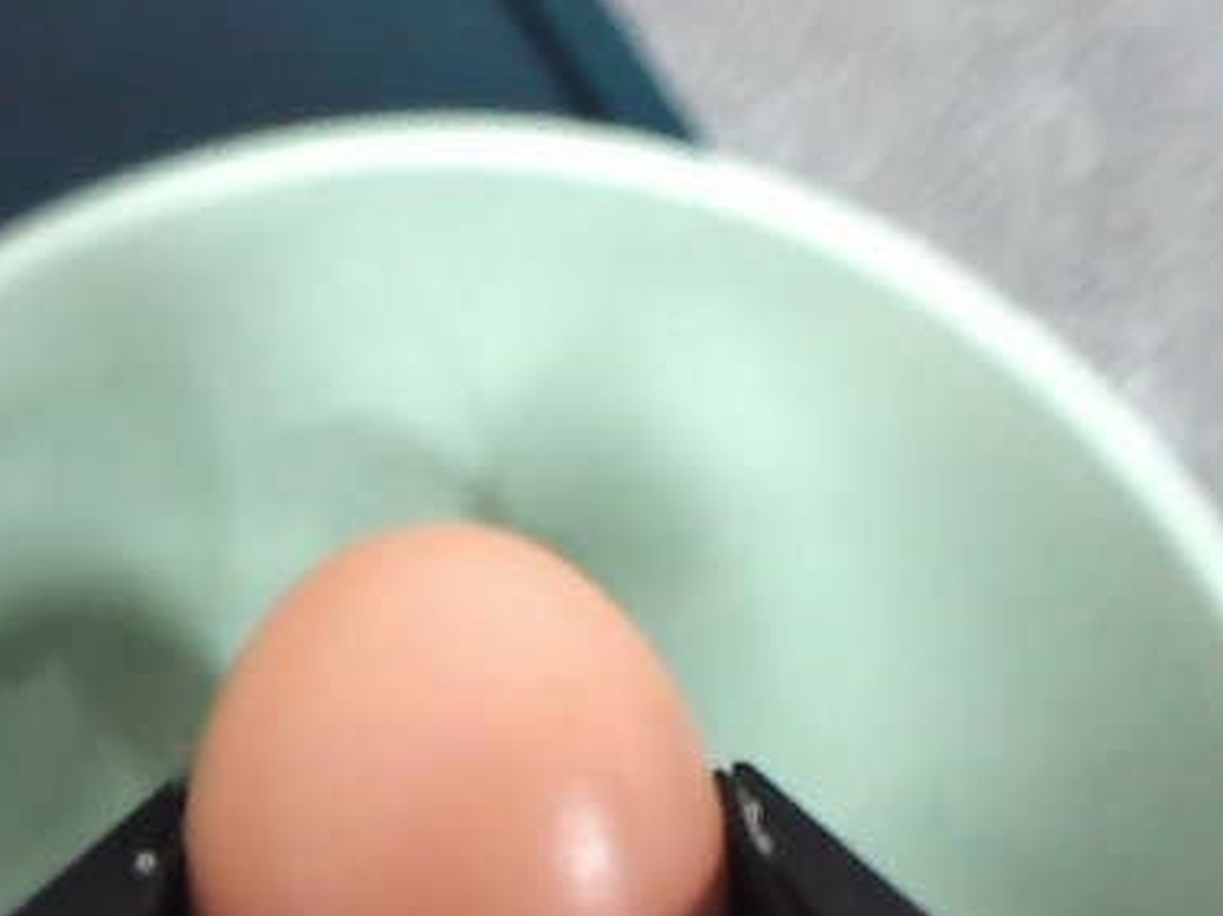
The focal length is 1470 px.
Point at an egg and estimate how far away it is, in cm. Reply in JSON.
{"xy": [451, 836], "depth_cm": 9.5}
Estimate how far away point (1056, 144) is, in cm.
20.8
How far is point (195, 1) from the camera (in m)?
0.19
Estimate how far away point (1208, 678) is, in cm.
12.2
